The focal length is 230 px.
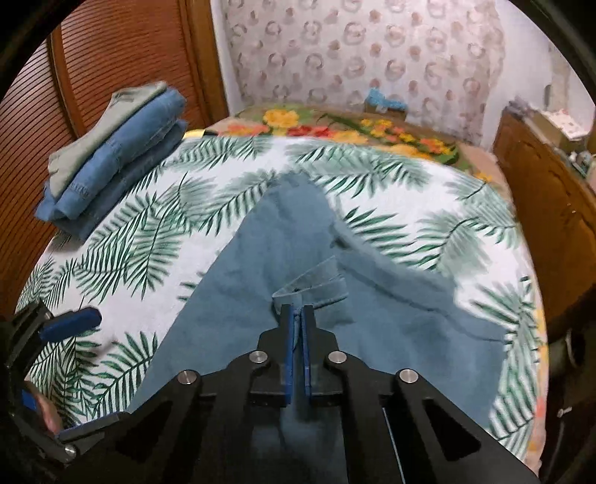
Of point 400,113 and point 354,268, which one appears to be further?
point 400,113

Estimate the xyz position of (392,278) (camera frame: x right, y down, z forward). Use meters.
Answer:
(0.059, 0.015, 0.131)

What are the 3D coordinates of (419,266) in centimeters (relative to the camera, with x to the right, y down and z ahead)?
(8.2, 0.8, 13.6)

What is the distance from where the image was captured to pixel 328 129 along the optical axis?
0.928 meters

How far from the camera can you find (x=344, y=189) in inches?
7.51

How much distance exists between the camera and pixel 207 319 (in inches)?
4.55

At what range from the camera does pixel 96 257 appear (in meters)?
0.157

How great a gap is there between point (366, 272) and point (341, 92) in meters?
2.006

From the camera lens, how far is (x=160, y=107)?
0.861ft

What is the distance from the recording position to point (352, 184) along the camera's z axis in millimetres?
197

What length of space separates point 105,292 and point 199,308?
0.308 feet

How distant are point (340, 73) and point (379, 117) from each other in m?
0.819

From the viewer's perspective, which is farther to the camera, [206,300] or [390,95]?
[390,95]

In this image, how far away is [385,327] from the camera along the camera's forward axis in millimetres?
111

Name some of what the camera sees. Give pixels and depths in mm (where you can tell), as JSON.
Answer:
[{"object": "leaf-print bed", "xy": [149, 231], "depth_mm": 174}, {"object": "teal pants", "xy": [283, 246]}]

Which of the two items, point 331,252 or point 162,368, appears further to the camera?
point 331,252

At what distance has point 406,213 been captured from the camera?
17.2 cm

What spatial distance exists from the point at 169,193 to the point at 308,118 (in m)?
1.039
